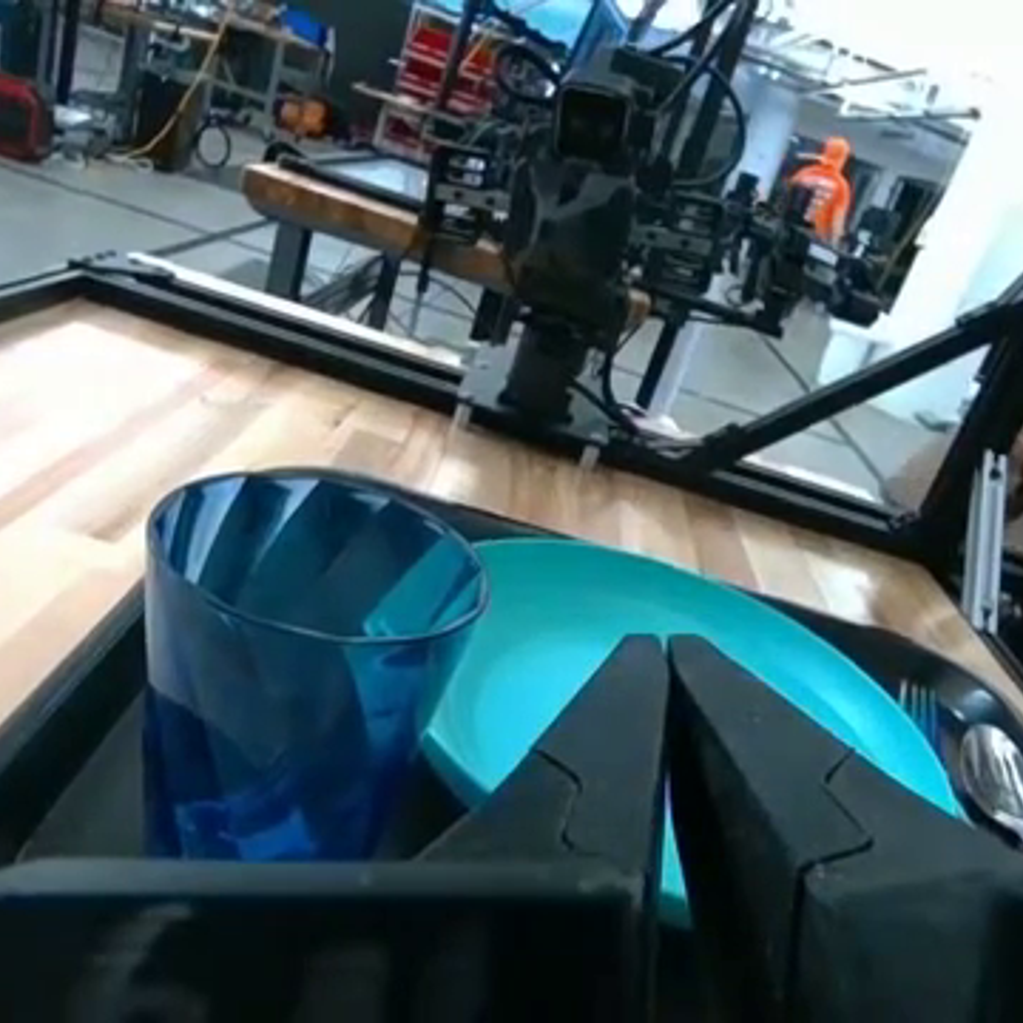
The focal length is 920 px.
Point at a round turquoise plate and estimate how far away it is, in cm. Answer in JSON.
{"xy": [578, 595], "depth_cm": 50.1}
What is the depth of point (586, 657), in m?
0.47
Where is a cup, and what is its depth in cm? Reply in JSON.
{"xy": [314, 581], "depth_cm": 29.2}
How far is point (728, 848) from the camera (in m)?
0.08
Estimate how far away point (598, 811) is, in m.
0.06
